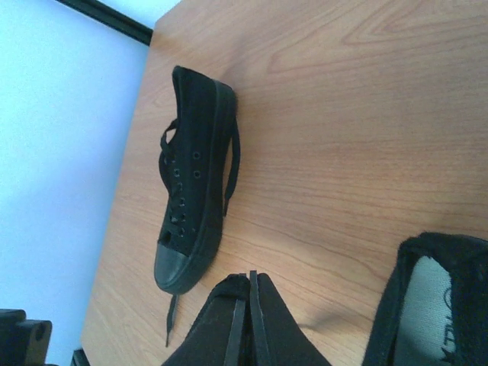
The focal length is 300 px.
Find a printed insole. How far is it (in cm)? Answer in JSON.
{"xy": [425, 343], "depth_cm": 15.2}
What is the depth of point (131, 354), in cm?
43.2
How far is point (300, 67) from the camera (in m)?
0.29
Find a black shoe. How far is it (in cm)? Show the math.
Pixel: (192, 159)
Endpoints: (186, 291), (207, 77)
Size in pixels = sqrt((207 - 186)^2 + (291 - 77)^2) = 215 px
Physical size: about 23.7 cm
Distance = focal length * physical size / size in pixels = 300 * 23.7 / 215 = 33.1 cm
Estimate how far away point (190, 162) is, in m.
0.32
